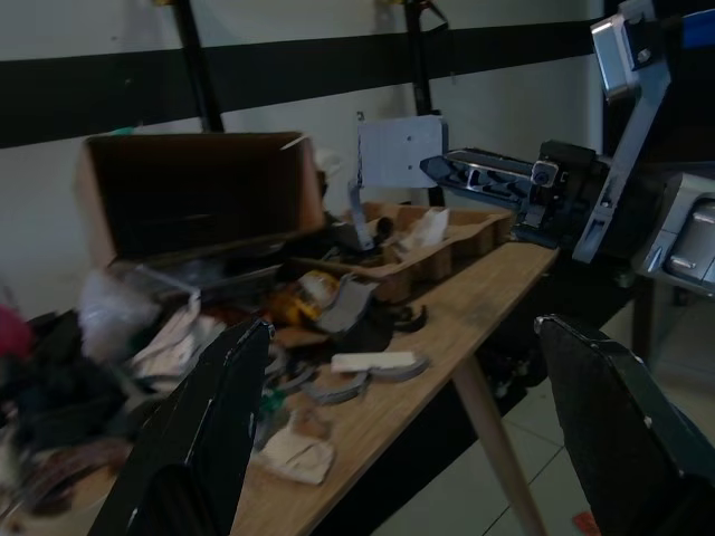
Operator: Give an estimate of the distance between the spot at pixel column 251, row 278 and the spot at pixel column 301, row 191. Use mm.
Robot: 123
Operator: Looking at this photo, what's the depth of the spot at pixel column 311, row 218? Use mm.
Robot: 556
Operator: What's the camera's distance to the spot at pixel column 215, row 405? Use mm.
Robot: 74
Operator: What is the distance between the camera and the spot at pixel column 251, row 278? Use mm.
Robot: 531
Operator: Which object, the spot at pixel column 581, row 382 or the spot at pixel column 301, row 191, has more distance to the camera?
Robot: spot at pixel column 301, row 191
